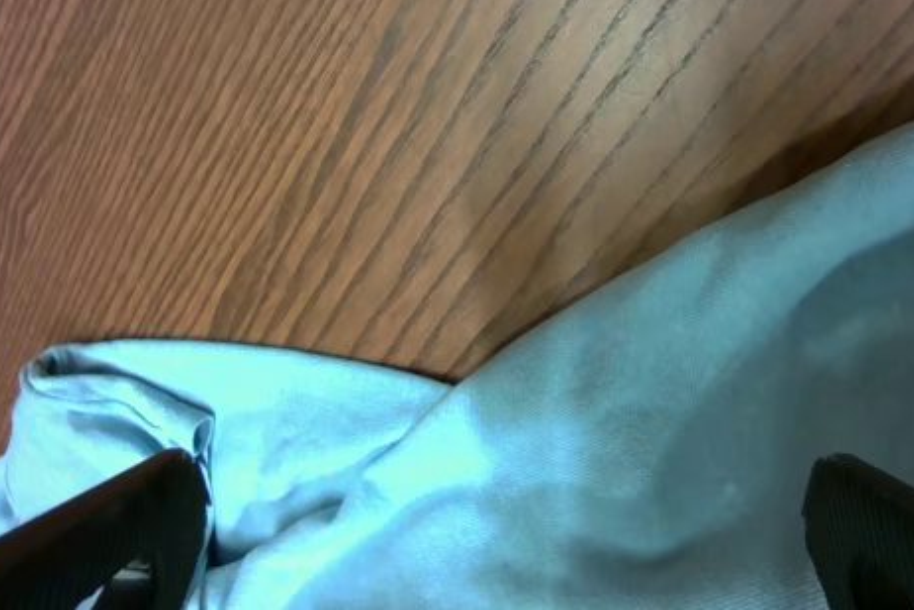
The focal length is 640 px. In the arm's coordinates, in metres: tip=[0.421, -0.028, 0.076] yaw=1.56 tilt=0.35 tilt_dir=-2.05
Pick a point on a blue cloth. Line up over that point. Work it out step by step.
Blue cloth: at (895, 319)
Spot straight below the gripper: (597, 314)
Gap right in the picture ≈ 0.065 m
Gap up in the picture ≈ 0.008 m
Picture right, in the arm's axes = (cos(yaw), sin(yaw)) = (cos(1.56), sin(1.56)) = (0.011, 1.000)
Picture up, in the arm's axes = (-sin(yaw), cos(yaw)) = (-1.000, 0.011)
Move = gap right * picture right + gap up * picture up = 0.065 * (0.011, 1.000) + 0.008 * (-1.000, 0.011) = (-0.007, 0.065) m
New position = tip + move = (0.421, -0.028) + (-0.007, 0.065) = (0.414, 0.037) m
Distance to move = sqrt((-0.007)^2 + 0.065^2) = 0.065 m
Lined up before moving (within 0.02 m)? 0.065 >= 0.02, so no
